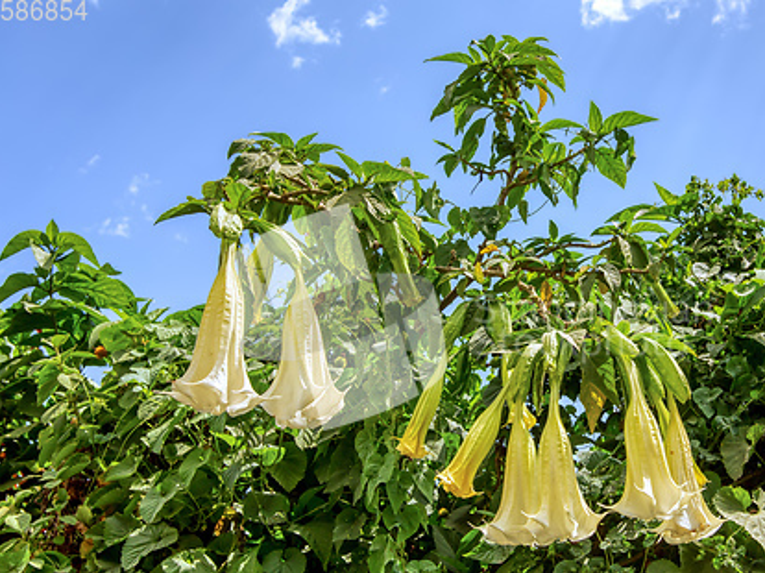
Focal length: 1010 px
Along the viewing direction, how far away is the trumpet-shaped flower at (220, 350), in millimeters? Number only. 1250
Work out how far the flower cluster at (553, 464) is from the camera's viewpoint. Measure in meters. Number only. 1.295
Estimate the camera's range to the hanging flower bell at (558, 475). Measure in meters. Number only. 1.289
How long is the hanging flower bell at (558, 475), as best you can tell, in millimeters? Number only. 249
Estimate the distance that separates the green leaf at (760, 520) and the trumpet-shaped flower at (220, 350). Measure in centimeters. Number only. 92.5
